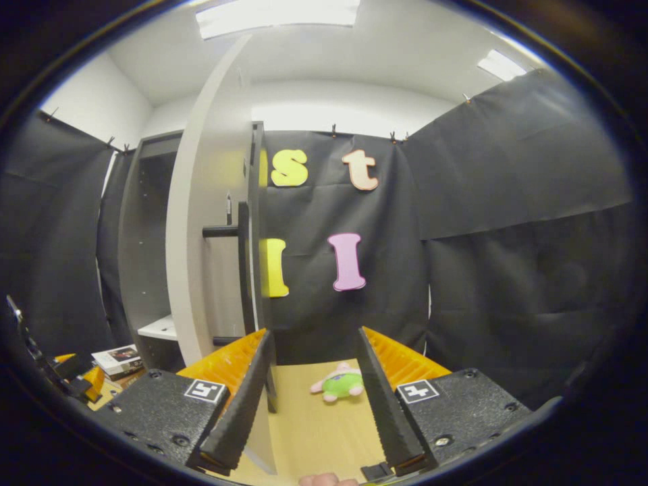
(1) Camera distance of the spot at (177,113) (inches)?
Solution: Maybe 50.0 in.
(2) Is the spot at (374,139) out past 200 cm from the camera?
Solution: no
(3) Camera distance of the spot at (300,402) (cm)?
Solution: It's roughly 57.2 cm from the lens.
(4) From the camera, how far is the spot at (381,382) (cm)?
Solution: Somewhere near 8.1 cm.
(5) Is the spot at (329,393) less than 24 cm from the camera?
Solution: no
